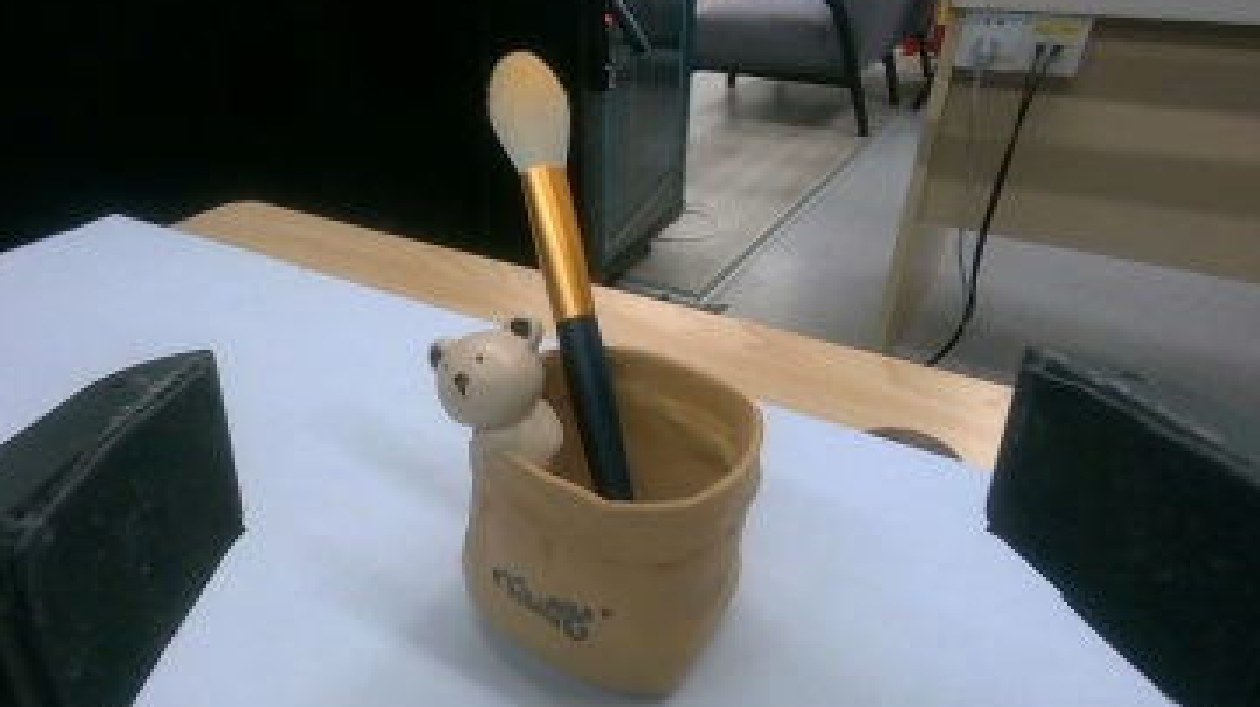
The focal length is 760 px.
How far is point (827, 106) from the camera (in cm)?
339.0
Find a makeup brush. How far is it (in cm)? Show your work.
Location: (526, 99)
Edge pixels: (520, 55), (588, 466)
Size in pixels = sqrt((588 - 520)^2 + (466 - 55)^2) = 417 px
Physical size ≈ 12.6 cm
Depth = focal length * physical size / size in pixels = 760 * 12.6 / 417 = 23.0 cm
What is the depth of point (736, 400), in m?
0.21
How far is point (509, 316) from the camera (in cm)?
43.9
